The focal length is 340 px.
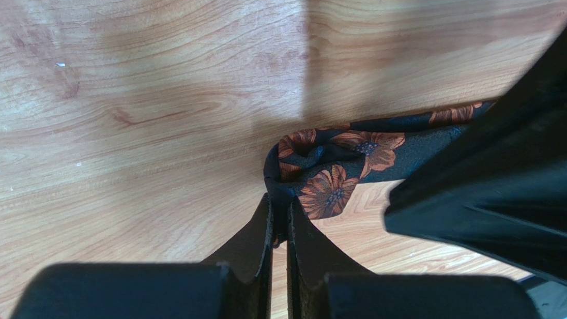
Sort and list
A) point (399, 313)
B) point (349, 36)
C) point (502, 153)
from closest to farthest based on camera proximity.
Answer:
point (399, 313), point (502, 153), point (349, 36)

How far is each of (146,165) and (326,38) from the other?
93 mm

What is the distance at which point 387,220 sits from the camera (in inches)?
5.15

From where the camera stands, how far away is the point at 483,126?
0.109 metres

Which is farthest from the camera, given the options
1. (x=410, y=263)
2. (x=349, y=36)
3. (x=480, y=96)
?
(x=410, y=263)

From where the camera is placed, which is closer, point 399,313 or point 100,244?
point 399,313

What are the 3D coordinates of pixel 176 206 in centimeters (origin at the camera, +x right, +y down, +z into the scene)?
(-5.1, 2.2, 15.9)

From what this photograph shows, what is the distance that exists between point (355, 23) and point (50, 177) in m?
0.139

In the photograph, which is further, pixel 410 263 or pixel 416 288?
pixel 410 263

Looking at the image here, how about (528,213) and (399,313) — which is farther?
(528,213)

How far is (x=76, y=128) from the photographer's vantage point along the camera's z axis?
4.94 inches

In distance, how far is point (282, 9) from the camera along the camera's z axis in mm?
127

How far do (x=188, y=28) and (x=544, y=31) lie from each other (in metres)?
0.181

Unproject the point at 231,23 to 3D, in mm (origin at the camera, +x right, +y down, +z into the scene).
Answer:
(-19, -50, 124)

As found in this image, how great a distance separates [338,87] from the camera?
15.3 centimetres

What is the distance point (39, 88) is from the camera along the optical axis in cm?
11.4

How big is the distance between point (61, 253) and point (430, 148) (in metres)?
0.187

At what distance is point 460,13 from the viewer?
15.3cm

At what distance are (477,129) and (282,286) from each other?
0.267 ft

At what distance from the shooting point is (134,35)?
0.116 metres

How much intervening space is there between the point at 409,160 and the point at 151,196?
130mm

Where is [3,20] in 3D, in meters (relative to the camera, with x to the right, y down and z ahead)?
(-0.086, -0.043, 0.102)

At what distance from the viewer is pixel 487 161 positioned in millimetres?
99
